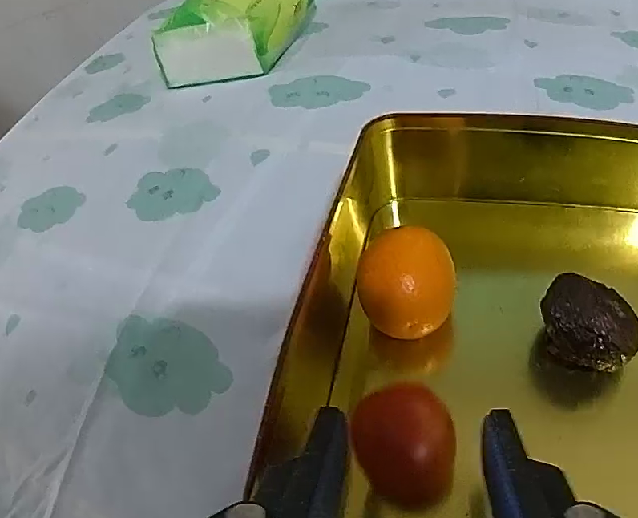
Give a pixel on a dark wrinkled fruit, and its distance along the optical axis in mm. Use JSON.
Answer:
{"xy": [590, 322], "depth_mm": 136}

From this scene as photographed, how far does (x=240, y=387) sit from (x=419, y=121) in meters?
0.124

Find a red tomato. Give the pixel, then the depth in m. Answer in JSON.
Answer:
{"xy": [402, 444], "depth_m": 0.125}

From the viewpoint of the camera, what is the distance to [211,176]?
0.909ft

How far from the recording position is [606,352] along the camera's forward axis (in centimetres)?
13.4

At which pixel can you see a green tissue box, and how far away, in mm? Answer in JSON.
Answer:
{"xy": [237, 18], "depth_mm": 327}

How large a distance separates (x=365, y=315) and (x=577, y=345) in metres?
0.079

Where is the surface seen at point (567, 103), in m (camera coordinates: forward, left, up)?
(0.263, -0.146, 0.098)

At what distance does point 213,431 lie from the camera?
6.73 inches

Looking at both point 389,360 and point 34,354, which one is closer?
point 389,360

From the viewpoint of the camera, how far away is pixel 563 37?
32.5cm

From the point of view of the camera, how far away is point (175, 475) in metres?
0.162

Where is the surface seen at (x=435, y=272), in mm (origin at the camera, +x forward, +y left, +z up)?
(162, -39, -4)

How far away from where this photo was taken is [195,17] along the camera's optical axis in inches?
13.29

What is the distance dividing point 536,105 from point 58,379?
297 millimetres

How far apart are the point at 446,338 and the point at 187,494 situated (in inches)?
4.31

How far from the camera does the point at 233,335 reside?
7.81 inches

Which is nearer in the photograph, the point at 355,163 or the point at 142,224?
the point at 355,163

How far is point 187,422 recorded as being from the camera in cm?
17.6

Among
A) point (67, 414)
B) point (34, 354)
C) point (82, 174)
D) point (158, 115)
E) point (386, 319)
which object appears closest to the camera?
point (386, 319)
